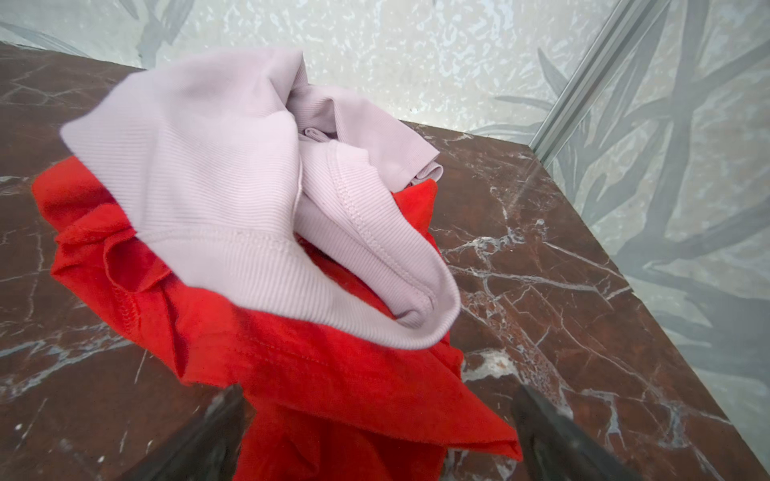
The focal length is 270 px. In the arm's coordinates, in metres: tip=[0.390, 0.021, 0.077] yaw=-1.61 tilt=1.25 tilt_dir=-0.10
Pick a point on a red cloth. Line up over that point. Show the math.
Red cloth: at (365, 409)
Spot straight below the gripper: (360, 421)
Gap right in the image ≈ 0.003 m
Gap up in the image ≈ 0.005 m
Image right, in the arm's axes = (cos(yaw), sin(yaw)) = (cos(-1.61), sin(-1.61)) = (-0.039, -0.999)
Image up, in the arm's axes = (-sin(yaw), cos(yaw)) = (0.999, -0.039)
Move = gap right · image right + gap up · image up = 0.003 · (-0.039, -0.999) + 0.005 · (0.999, -0.039) = (0.005, -0.003) m
New position = tip + move = (0.390, 0.021) + (0.005, -0.003) = (0.395, 0.018) m
Distance to move = √(0.005² + (-0.003)²) = 0.006 m
Lined up to begin with (within 0.02 m)? 0.006 < 0.02, so yes
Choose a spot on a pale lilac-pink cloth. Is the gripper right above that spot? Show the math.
Pale lilac-pink cloth: at (234, 156)
Spot straight below the gripper: (360, 421)
Gap right in the image ≈ -0.069 m
Gap up in the image ≈ 0.087 m
Image right, in the arm's axes = (cos(yaw), sin(yaw)) = (cos(-1.61), sin(-1.61)) = (-0.039, -0.999)
Image up, in the arm's axes = (-sin(yaw), cos(yaw)) = (0.999, -0.039)
Move = gap right · image right + gap up · image up = -0.069 · (-0.039, -0.999) + 0.087 · (0.999, -0.039) = (0.090, 0.066) m
New position = tip + move = (0.390, 0.021) + (0.090, 0.066) = (0.480, 0.087) m
Distance to move = √(0.090² + 0.066²) = 0.112 m
Lined up (within 0.02 m)? 0.112 ≥ 0.02, so no
